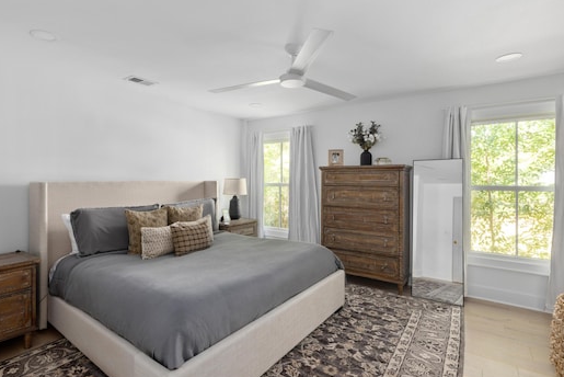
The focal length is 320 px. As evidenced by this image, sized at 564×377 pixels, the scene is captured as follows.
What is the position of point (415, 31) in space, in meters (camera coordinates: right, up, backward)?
(1.00, 1.19, -2.48)

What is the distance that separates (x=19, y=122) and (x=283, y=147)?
3.73 meters

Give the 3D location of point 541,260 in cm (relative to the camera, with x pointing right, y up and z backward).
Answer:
(288, -80, -378)

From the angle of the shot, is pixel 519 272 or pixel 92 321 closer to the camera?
pixel 92 321

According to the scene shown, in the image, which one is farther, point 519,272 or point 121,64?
point 519,272

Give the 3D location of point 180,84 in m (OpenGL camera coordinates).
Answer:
(-1.23, 1.24, -3.68)

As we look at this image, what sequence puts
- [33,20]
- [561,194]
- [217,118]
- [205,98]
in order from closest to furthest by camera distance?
1. [33,20]
2. [561,194]
3. [205,98]
4. [217,118]

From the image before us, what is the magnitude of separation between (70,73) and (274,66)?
219cm

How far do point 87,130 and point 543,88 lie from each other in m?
5.03

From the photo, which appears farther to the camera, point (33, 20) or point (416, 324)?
point (416, 324)

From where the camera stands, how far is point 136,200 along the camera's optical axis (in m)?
3.78

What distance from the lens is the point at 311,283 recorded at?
9.63 feet

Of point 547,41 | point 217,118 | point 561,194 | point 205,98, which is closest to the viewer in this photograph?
point 547,41

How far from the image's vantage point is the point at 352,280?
4550mm

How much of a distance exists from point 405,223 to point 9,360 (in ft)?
14.0

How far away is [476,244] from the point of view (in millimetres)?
4108

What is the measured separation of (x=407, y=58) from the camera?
3.03 meters

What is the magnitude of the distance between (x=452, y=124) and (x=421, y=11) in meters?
2.20

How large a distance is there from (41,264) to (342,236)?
3.38 m

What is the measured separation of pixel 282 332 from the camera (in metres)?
2.42

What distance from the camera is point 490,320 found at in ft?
11.2

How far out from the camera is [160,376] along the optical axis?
158cm

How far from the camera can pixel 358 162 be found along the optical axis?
15.7 feet
